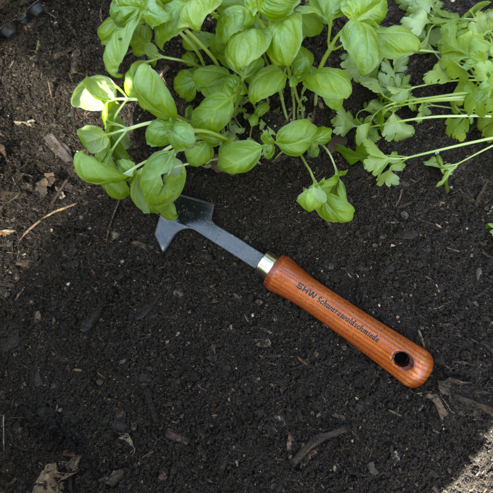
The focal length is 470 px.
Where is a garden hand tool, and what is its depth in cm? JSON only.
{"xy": [307, 296], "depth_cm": 39.4}
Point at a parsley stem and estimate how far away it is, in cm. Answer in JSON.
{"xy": [430, 118], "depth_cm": 40.5}
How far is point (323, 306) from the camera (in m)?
0.393
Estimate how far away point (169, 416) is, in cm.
40.8
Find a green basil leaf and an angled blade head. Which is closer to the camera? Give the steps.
Green basil leaf: pixel (119, 45), depth ≈ 31.1 cm
Angled blade head: pixel (204, 227), depth ≈ 41.1 cm
Comparison: 31.1 < 41.1
Closer: green basil leaf
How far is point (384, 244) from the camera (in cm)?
42.8
